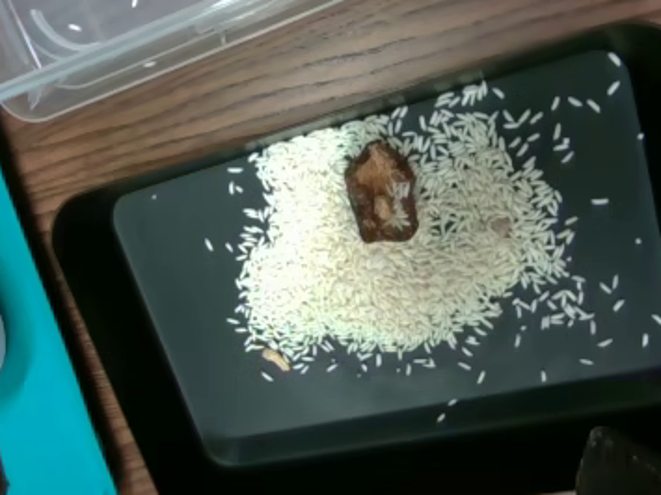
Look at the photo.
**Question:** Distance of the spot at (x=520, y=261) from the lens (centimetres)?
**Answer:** Roughly 28.1 cm.

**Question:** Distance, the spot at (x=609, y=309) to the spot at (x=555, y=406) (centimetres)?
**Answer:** They're about 5.5 cm apart.

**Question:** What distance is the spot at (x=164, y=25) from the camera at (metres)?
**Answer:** Looks like 0.170 m.

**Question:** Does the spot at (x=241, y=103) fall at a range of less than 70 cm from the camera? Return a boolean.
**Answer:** true

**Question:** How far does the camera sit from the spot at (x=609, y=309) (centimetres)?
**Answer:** The camera is 28.3 cm from the spot at (x=609, y=309).

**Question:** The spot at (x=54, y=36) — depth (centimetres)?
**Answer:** It's 27.6 cm away.

